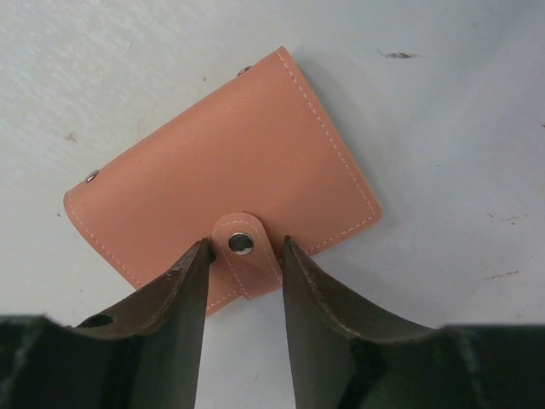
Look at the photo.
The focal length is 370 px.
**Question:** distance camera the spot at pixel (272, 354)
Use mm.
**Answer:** 189 mm

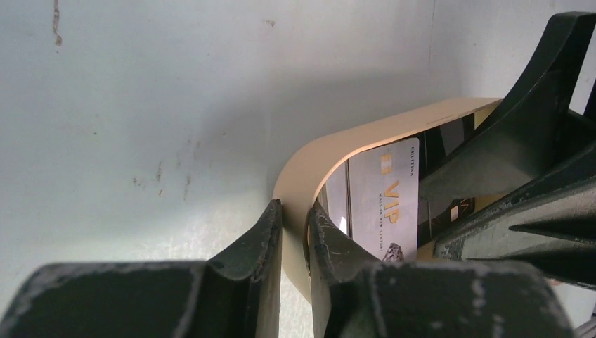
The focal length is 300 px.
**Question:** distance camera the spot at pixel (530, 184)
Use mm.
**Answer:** 128 mm

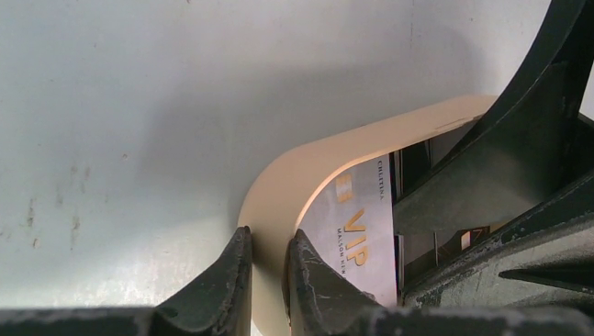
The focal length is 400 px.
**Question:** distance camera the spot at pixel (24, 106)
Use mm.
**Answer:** 114 mm

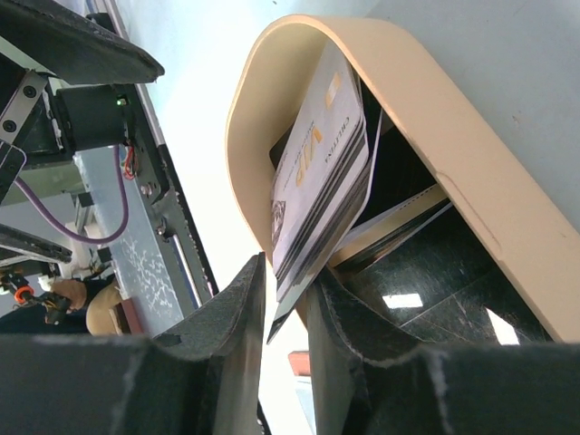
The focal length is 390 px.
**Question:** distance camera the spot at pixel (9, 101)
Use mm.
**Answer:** 190 mm

